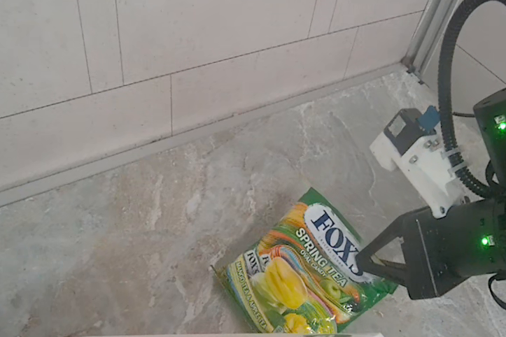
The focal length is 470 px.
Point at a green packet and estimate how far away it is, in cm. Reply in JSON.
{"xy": [298, 284], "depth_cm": 46.1}
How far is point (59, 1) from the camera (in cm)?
43.4
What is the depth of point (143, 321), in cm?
45.2
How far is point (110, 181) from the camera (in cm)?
54.4
